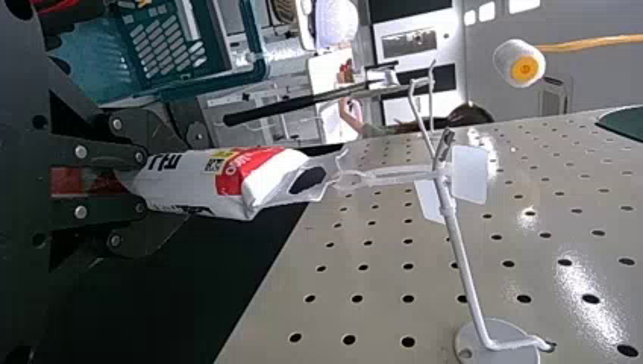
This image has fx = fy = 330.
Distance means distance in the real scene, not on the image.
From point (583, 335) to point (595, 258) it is 0.061m.
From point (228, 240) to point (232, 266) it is 0.044m.
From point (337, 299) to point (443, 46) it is 7.656m.
